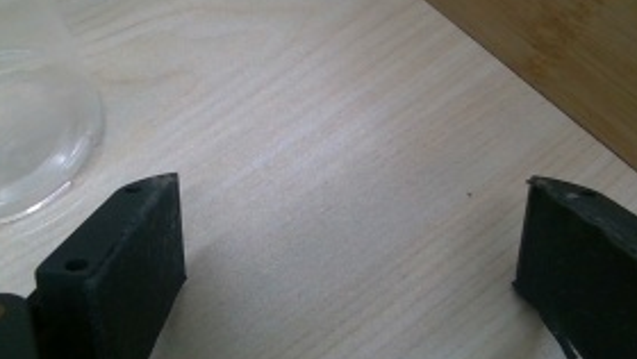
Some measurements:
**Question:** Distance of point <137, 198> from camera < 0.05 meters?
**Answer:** no

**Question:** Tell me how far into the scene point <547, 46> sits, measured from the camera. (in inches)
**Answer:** ~4.7 inches

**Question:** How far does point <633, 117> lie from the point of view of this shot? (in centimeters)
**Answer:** ~11.1 centimeters

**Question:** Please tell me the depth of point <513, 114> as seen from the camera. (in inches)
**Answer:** ~4.9 inches

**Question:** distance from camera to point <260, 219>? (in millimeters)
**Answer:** ~110 millimeters

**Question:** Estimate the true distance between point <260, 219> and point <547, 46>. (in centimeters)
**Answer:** ~8.0 centimeters

